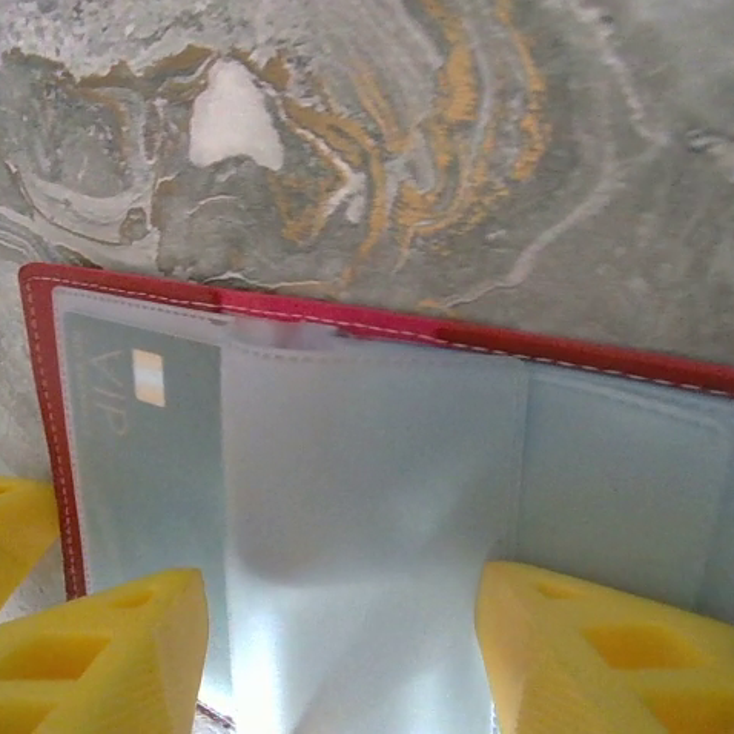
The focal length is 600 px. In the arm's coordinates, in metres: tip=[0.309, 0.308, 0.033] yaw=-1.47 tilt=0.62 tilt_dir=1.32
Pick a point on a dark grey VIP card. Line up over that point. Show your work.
Dark grey VIP card: pixel (140, 387)
Going straight down, the gripper lands at: (387, 553)
Offset right in the image ≈ -0.061 m
Offset up in the image ≈ 0.022 m
Image right, in the arm's axes = (cos(yaw), sin(yaw)) = (cos(-1.47), sin(-1.47)) = (0.101, -0.995)
Image up, in the arm's axes = (-sin(yaw), cos(yaw)) = (0.995, 0.101)
Move = offset right * image right + offset up * image up = -0.061 * (0.101, -0.995) + 0.022 * (0.995, 0.101) = (0.016, 0.063) m
New position = tip + move = (0.309, 0.308) + (0.016, 0.063) = (0.325, 0.371) m
Distance to move = sqrt(0.016^2 + 0.063^2) = 0.065 m
Already lined up (within 0.02 m)? 0.065 >= 0.02, so no
